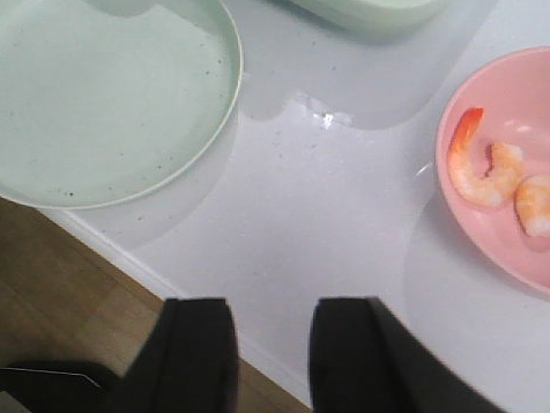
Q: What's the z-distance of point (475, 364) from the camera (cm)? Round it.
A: About 30 cm.
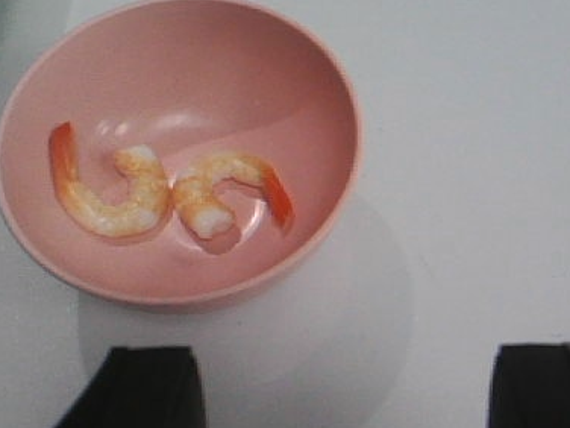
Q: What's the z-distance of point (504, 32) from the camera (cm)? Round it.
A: About 37 cm.
